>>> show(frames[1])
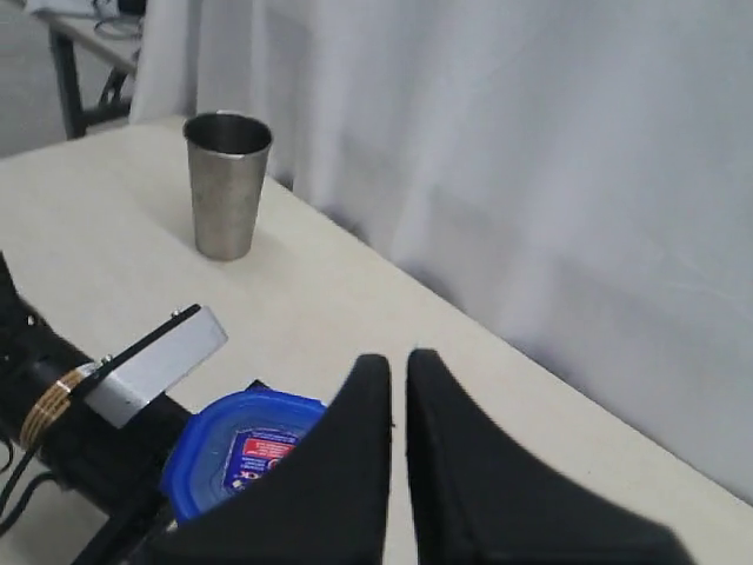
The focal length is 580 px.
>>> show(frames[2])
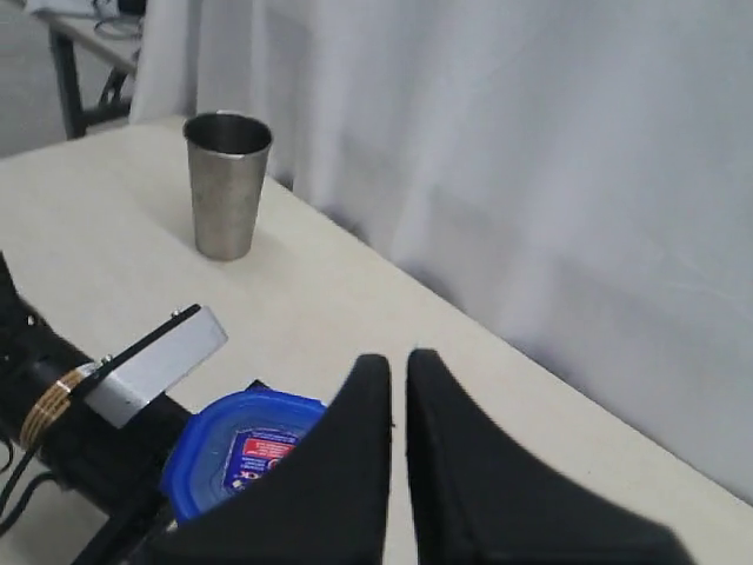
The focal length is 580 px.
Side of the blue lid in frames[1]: left.
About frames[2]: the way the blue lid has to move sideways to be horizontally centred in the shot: right.
